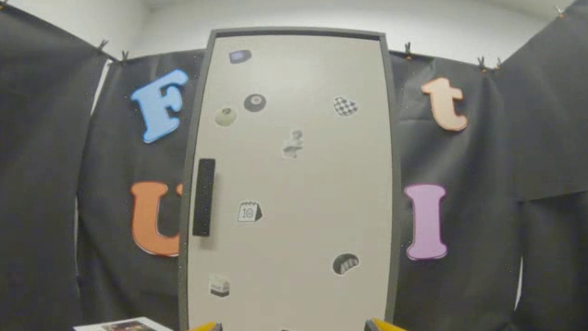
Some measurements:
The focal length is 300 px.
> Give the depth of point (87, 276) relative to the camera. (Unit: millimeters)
Approx. 915mm.
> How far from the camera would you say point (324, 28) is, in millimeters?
Approx. 608mm.
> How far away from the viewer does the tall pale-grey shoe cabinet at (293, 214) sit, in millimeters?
Approx. 494mm.
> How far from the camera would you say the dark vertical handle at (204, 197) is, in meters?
Approx. 0.480m.
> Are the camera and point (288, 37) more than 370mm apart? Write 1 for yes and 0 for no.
1
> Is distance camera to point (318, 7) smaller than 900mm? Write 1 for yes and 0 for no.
0
